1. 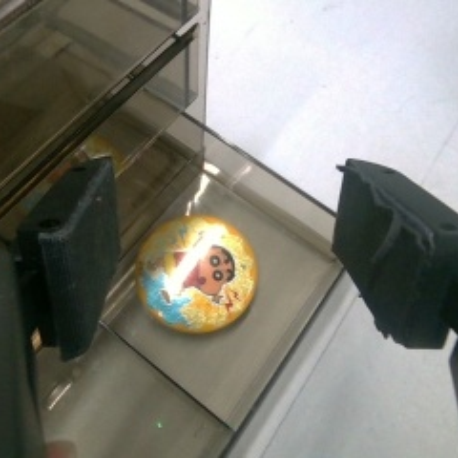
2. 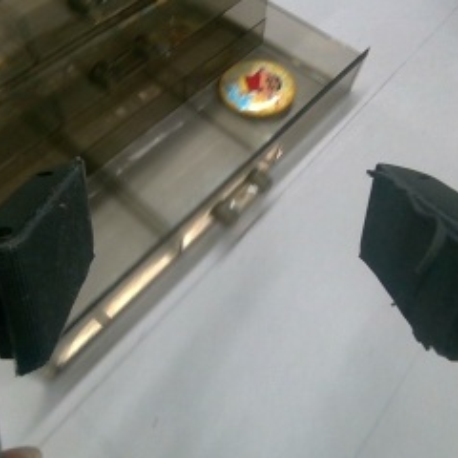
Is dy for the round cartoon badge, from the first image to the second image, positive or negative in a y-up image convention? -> positive
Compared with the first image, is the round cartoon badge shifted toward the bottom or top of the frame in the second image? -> top
